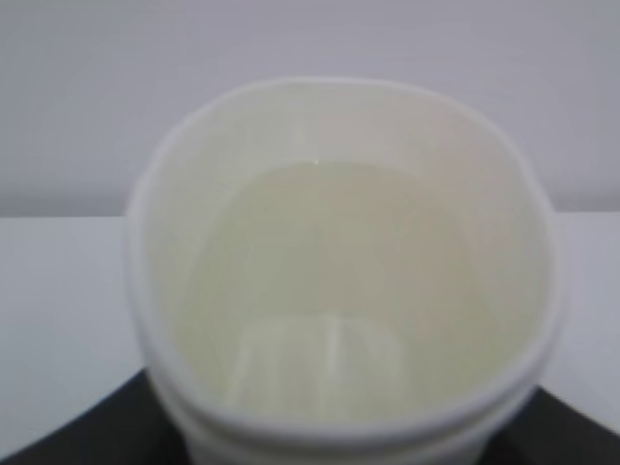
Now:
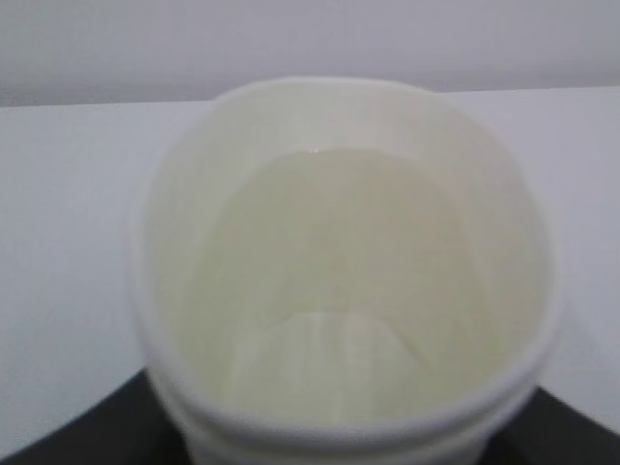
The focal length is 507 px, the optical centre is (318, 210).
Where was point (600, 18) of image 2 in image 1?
[572, 144]
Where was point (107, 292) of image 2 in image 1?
hidden
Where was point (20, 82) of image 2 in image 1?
[39, 183]
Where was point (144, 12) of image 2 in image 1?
[160, 129]
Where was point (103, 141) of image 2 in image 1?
[116, 250]
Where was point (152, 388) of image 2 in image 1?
on the gripper
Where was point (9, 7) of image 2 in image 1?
[37, 121]
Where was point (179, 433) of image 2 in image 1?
on the gripper
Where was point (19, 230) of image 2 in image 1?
[37, 348]
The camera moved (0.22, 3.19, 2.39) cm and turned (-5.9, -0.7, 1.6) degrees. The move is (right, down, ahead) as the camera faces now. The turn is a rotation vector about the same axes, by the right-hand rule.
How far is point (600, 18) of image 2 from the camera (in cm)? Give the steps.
Match in image 1: (572, 144)
Lens distortion: small
With the camera's turn undone = (572, 144) rotated by (5.9, 0.7, -1.6) degrees = (582, 82)
Shift in y = 82 - 18 = 64 px
Pixels from centre = 82 - 210 = -128 px
Depth = (focal length * move down - pixels from centre * move ahead) / shift = (507 * 3.19 - (-128) * 2.39) / 64 = (1617.33 - (-305.92)) / 64 = 1923.25 / 64 = 30.1 cm
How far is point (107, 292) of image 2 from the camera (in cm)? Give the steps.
Match in image 1: hidden, so can't triangulate
Estimated depth ≈ 17.7 cm
